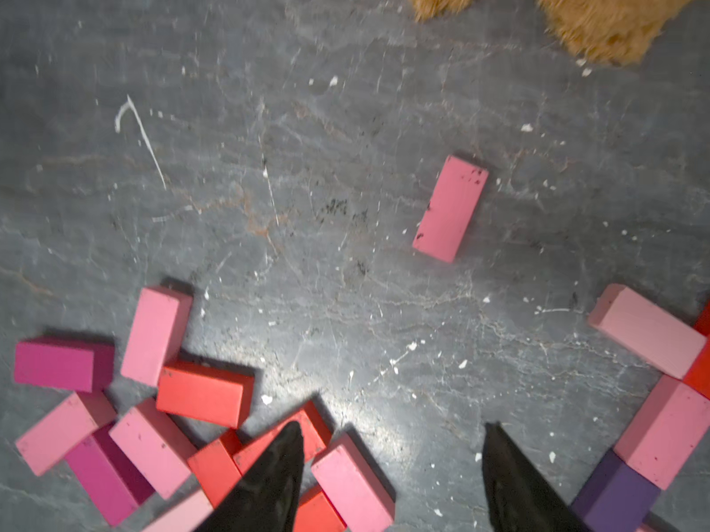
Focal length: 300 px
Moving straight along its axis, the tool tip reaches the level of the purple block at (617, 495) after 1.9 inches.
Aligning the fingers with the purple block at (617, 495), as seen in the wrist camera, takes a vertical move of 4.7 inches down.
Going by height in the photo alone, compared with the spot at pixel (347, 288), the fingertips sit lower.
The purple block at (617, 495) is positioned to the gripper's right.
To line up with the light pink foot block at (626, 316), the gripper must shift right.
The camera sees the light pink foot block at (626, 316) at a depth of 7.4 inches.
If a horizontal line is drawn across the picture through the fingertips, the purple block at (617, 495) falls below it.
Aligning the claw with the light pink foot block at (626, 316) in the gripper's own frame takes 5.7 inches right and 0.9 inches down.
